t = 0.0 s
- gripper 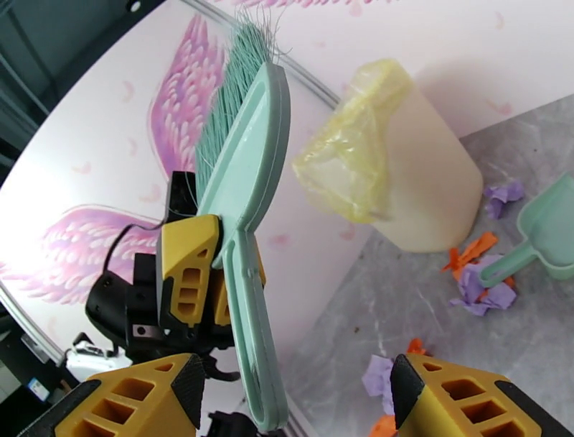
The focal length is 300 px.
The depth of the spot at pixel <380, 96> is 15 in.
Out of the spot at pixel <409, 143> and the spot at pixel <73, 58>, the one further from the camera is the spot at pixel <73, 58>.
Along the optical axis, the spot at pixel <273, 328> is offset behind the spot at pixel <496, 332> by 18 in.
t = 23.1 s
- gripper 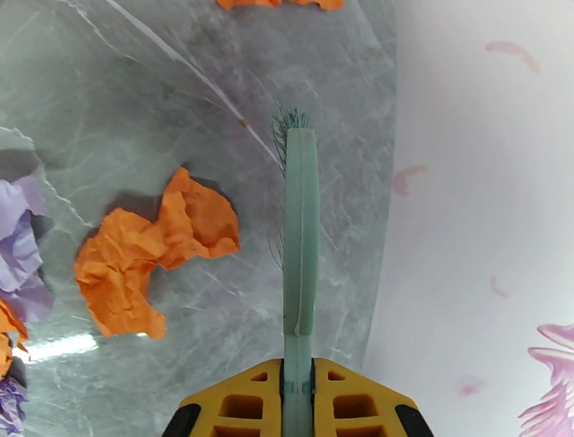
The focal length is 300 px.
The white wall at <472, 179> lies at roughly 13 in from the camera.
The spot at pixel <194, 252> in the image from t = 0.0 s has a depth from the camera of 6 in.
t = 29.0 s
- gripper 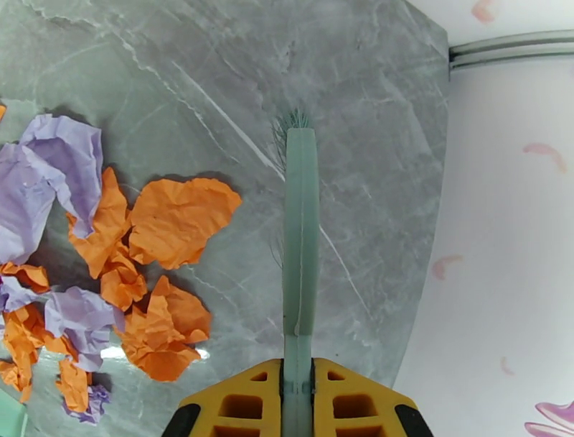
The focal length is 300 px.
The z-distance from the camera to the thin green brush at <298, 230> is 3 in.
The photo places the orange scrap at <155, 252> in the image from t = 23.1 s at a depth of 6 in.
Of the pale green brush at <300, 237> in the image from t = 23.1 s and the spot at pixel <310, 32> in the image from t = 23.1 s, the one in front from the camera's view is the pale green brush at <300, 237> in the image from t = 23.1 s.
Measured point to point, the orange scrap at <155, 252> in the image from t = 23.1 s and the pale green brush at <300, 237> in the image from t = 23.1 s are 4 in apart.
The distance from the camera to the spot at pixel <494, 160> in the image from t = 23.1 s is 12 in.
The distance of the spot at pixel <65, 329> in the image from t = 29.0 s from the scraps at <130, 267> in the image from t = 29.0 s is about 3 in.
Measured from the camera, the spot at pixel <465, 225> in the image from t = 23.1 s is 13 in away.
